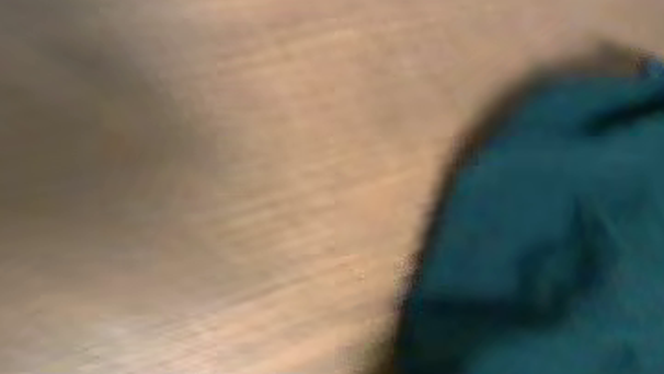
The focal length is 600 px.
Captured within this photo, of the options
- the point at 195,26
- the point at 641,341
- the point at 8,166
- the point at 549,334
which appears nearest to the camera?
the point at 8,166

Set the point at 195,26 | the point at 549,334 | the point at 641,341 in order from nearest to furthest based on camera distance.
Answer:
the point at 195,26, the point at 549,334, the point at 641,341

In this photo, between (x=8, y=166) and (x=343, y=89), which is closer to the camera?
(x=8, y=166)

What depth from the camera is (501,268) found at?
224 millimetres

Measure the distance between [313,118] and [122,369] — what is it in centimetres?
10.0

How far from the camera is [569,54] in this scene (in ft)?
0.863

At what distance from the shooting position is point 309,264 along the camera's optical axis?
0.648ft

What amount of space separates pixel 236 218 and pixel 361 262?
46mm

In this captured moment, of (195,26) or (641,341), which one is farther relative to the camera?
(641,341)

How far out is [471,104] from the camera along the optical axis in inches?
9.31

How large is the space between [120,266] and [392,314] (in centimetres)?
9.2

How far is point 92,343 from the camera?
167 millimetres

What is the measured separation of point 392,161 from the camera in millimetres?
217

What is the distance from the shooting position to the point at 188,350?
177 mm

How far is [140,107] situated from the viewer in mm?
184

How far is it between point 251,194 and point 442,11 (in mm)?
108

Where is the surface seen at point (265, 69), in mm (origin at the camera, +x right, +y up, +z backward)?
(-22, 39, -203)

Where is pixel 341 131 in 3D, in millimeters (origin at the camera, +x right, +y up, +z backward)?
(3, 19, -211)

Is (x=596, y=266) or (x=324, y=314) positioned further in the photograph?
(x=596, y=266)

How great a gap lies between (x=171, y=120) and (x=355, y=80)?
67mm

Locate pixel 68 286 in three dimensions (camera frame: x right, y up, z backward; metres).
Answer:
(-0.074, -0.028, -0.167)

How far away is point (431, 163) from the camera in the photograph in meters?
0.224

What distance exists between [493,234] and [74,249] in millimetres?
146
